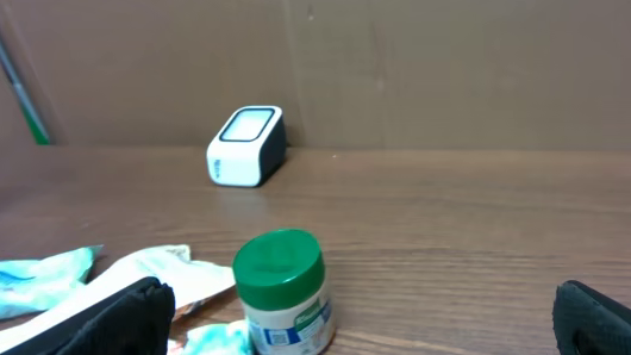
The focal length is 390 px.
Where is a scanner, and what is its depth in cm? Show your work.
Pixel: (245, 147)
Edge pixels: (207, 147), (286, 147)
Span in pixels = 286 − 207 = 79 px
True span ≈ 11.8 cm
Distance = focal length × true span / span in pixels = 390 × 11.8 / 79 = 58.3 cm
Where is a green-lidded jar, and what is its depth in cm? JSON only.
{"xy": [285, 296], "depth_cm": 26.3}
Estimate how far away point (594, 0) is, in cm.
49.2
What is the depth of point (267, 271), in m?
0.272
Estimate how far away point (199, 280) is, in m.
0.354
